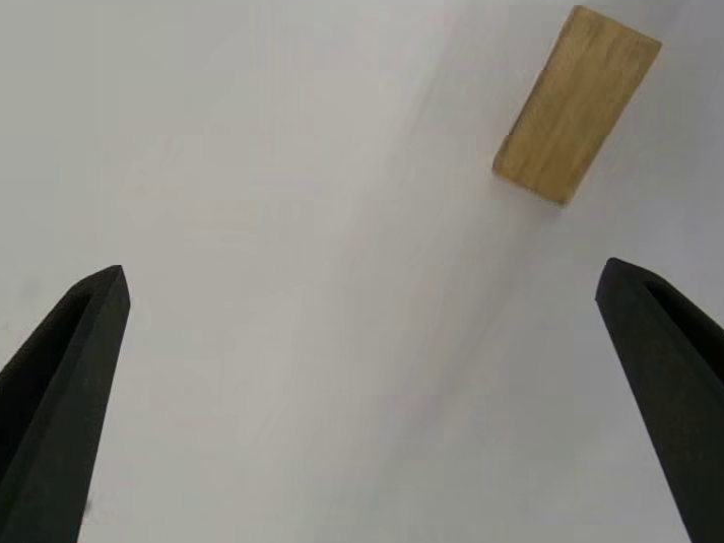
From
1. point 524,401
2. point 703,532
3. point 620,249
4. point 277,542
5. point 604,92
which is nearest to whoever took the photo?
point 703,532

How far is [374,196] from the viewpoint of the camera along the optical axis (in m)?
0.281

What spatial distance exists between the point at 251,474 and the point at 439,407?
11.6 cm

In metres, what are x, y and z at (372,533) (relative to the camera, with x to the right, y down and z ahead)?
(0.005, 0.142, 0.346)

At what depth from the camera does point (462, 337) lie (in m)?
0.294

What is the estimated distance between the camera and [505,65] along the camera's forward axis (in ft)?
0.827

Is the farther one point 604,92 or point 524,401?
point 524,401

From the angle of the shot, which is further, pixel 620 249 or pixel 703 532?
pixel 620 249

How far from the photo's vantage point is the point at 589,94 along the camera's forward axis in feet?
0.714

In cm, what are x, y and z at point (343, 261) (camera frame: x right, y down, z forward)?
(-0.9, -0.4, 29.4)

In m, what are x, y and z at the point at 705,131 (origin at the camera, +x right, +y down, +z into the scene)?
(0.122, -0.050, 0.245)

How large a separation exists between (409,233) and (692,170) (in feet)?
0.355

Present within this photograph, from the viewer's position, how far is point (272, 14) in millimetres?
265

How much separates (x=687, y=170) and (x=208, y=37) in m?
0.194

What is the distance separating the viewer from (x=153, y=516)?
0.383 m

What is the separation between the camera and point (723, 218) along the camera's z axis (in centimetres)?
25.3

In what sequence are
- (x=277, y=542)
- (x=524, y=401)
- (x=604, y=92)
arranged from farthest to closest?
(x=277, y=542), (x=524, y=401), (x=604, y=92)

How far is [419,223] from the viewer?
0.920 feet

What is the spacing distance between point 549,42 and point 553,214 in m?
0.064

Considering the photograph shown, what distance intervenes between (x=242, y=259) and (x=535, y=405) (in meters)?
0.150

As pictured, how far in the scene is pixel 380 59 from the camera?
0.261m

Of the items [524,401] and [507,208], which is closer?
[507,208]

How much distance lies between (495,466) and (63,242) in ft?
0.795
